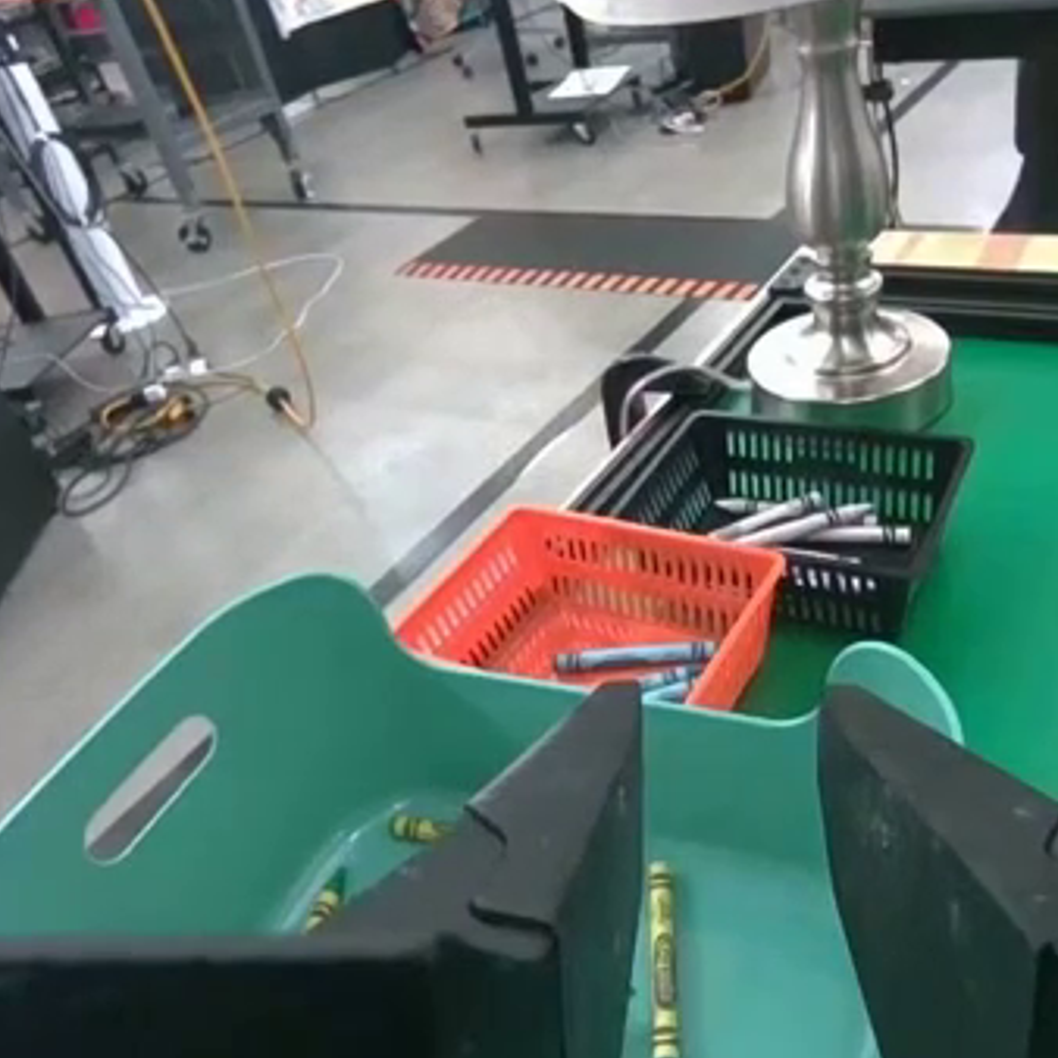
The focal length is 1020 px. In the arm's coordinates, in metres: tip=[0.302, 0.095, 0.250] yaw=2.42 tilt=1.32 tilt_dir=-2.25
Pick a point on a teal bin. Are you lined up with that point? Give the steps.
Teal bin: at (308, 734)
Spot straight below the gripper: below the image
Offset right in the image ≈ -0.178 m
Offset up in the image ≈ 0.215 m
Image right, in the arm's axes = (cos(yaw), sin(yaw)) = (cos(2.42), sin(2.42)) = (-0.751, 0.661)
Image up, in the arm's axes = (-sin(yaw), cos(yaw)) = (-0.661, -0.751)
Move = offset right × image right + offset up × image up = -0.178 × (-0.751, 0.661) + 0.215 × (-0.661, -0.751) = (-0.008, -0.279) m
New position = tip + move = (0.302, 0.095) + (-0.008, -0.279) = (0.294, -0.184) m
Distance to move = √((-0.008)² + (-0.279)²) = 0.279 m
Lined up (within 0.02 m)? 0.279 ≥ 0.02, so no
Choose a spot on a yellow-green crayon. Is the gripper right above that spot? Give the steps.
Yellow-green crayon: at (671, 1012)
Spot straight below the gripper: below the image
Offset right in the image ≈ -0.039 m
Offset up in the image ≈ 0.114 m
Image right, in the arm's axes = (cos(yaw), sin(yaw)) = (cos(2.42), sin(2.42)) = (-0.751, 0.661)
Image up, in the arm's axes = (-sin(yaw), cos(yaw)) = (-0.661, -0.751)
Move = offset right × image right + offset up × image up = -0.039 × (-0.751, 0.661) + 0.114 × (-0.661, -0.751) = (-0.046, -0.111) m
New position = tip + move = (0.302, 0.095) + (-0.046, -0.111) = (0.256, -0.016) m
Distance to move = √((-0.046)² + (-0.111)²) = 0.120 m
Lined up (within 0.02 m)? 0.120 ≥ 0.02, so no
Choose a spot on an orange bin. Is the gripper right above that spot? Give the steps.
Orange bin: at (574, 583)
Spot straight below the gripper: below the image
Offset right in the image ≈ -0.082 m
Offset up in the image ≈ 0.341 m
Image right, in the arm's axes = (cos(yaw), sin(yaw)) = (cos(2.42), sin(2.42)) = (-0.751, 0.661)
Image up, in the arm's axes = (-sin(yaw), cos(yaw)) = (-0.661, -0.751)
Move = offset right × image right + offset up × image up = -0.082 × (-0.751, 0.661) + 0.341 × (-0.661, -0.751) = (-0.164, -0.310) m
New position = tip + move = (0.302, 0.095) + (-0.164, -0.310) = (0.138, -0.215) m
Distance to move = √((-0.164)² + (-0.310)²) = 0.351 m
Lined up (within 0.02 m)? 0.351 ≥ 0.02, so no
